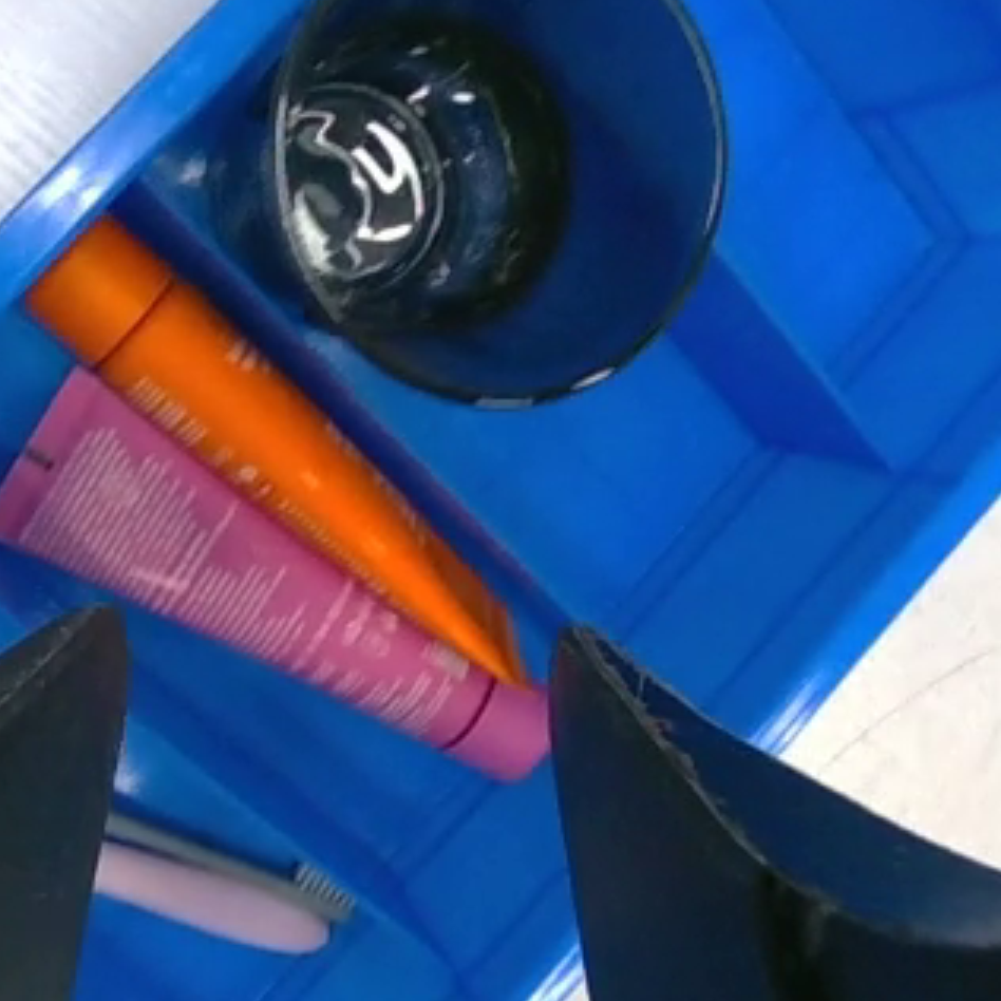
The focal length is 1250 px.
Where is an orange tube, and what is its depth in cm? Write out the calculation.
Position in the image: (109, 299)
Opposite edges: (262, 504), (331, 426)
Span in the image = √((331 − 262)² + (504 − 426)²) = 104 px
Real span ≈ 2.4 cm
Depth = focal length × real span / span in the image = 1250 × 2.4 / 104 = 28.8 cm
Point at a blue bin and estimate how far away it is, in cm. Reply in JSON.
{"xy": [961, 210], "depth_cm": 34.6}
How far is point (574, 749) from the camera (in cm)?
12.6
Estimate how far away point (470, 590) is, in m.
0.308
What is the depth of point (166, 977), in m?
0.333
